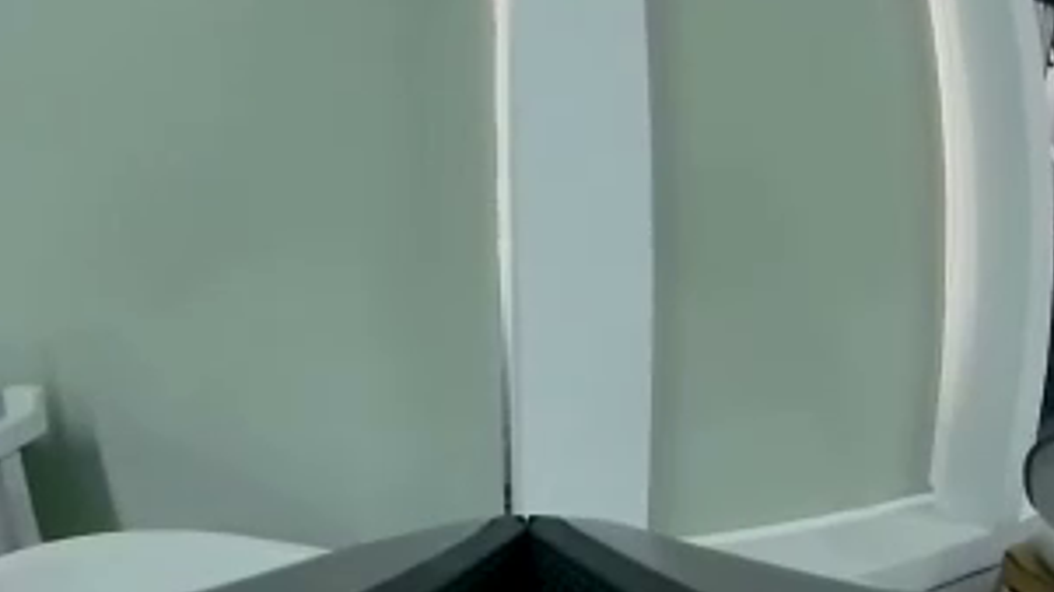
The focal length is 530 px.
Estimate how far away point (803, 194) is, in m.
0.972
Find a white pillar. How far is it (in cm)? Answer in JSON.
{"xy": [555, 71], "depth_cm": 77.3}
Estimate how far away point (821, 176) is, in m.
0.975
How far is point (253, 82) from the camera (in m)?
0.853
